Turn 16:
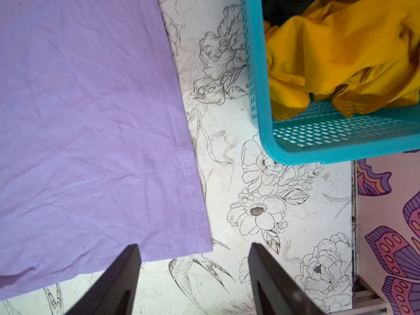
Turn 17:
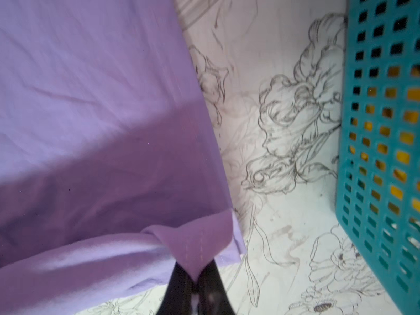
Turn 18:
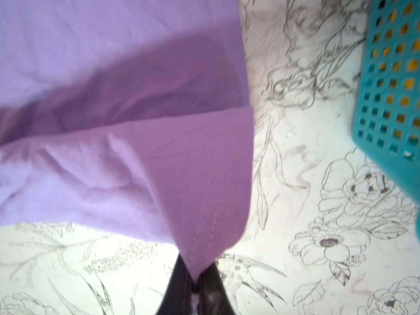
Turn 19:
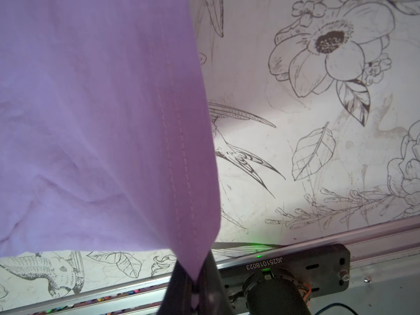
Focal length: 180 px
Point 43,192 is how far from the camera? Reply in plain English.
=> Looks like 0.151 metres.
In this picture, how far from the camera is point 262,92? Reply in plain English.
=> It's 0.161 metres away.
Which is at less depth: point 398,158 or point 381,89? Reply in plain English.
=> Point 381,89 is closest.
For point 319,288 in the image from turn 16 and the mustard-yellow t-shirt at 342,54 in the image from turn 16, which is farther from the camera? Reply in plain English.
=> Point 319,288 in the image from turn 16 is deeper.
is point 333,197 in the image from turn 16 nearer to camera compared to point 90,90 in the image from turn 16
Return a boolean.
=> False
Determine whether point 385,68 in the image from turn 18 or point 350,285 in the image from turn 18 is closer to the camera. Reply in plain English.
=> Point 385,68 in the image from turn 18.
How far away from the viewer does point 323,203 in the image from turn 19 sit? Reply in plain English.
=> It's roughly 0.211 metres from the lens.
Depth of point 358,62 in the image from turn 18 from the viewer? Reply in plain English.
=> 0.178 metres.
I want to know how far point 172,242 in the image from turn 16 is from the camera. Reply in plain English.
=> I'd estimate 0.280 metres.
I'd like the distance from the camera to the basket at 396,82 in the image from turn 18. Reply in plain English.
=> 0.137 metres or so.
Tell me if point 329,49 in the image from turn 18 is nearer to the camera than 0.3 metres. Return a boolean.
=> True
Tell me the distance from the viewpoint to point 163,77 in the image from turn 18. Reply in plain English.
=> It's roughly 0.165 metres from the lens.
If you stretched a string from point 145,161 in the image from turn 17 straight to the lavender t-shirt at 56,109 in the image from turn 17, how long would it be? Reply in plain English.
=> 0.070 metres
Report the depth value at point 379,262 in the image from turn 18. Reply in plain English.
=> Roughly 0.263 metres from the viewpoint.
